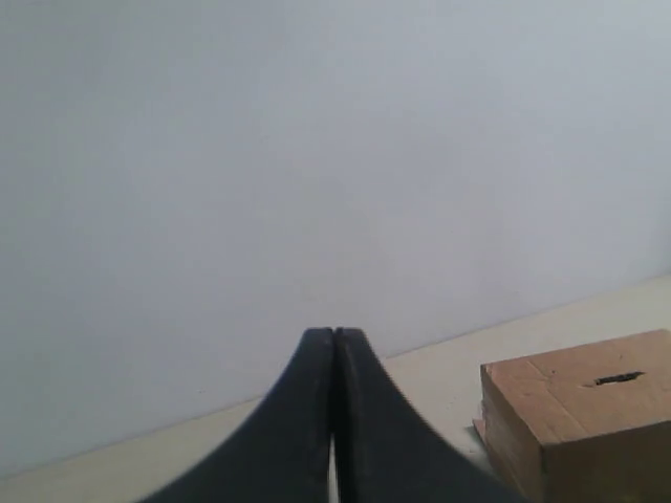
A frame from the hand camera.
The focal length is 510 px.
depth of point 617,139
Tell me briefly. 0.794 m from the camera.
I'd like the distance from the camera to the box. Tell me briefly. Estimated at 0.420 m.
I want to know how far point 407,99 is from the camera. Tell me briefly. Somewhere near 0.684 m.
